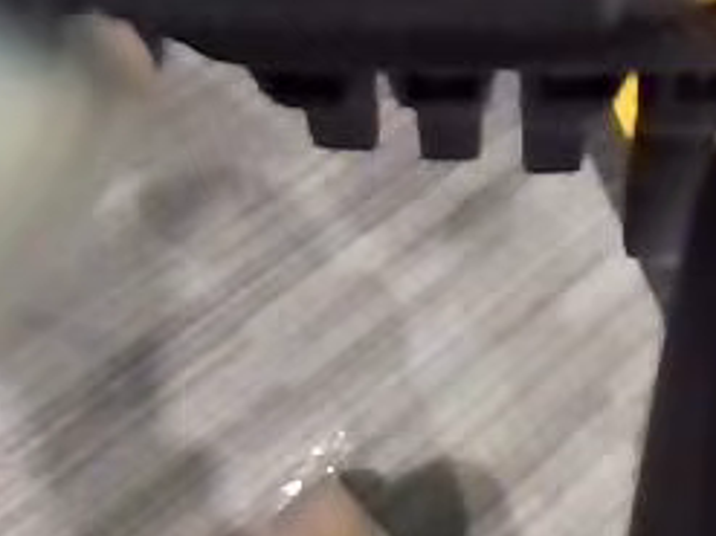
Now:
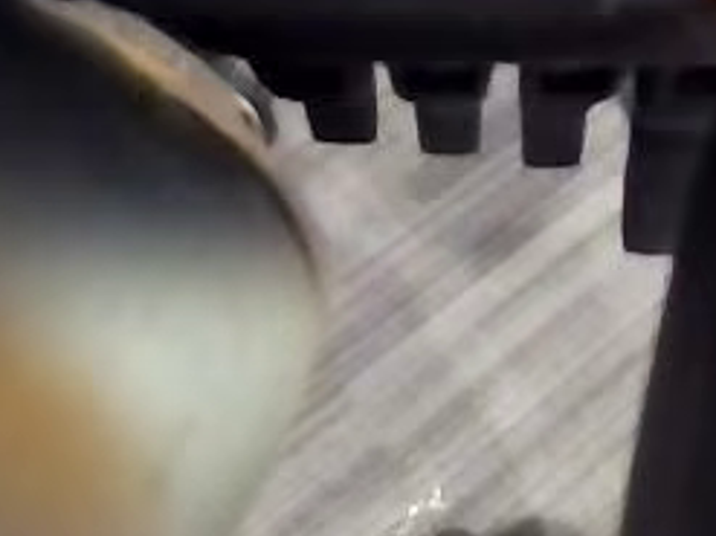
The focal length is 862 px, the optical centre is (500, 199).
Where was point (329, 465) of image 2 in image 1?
[227, 404]
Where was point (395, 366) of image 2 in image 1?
[298, 304]
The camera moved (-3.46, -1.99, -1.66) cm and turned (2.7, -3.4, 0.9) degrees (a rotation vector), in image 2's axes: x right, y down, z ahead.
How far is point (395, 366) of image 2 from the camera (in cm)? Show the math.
In image 1: (298, 304)
Lens distortion: small
Corrected for the turn = (298, 304) rotated by (-2.7, 3.4, -0.9) degrees = (352, 347)
Shift in x = 352 - 395 = -43 px
Pixels from centre = 352 - 500 = -148 px
Depth = (focal length * move right - pixels from centre * move ahead) / shift = (862 * (-3.46) - (-148) * (-1.66)) / (-43) = (-2982.52 - 245.68) / (-43) = -3228.2 / (-43) = 75.1 cm
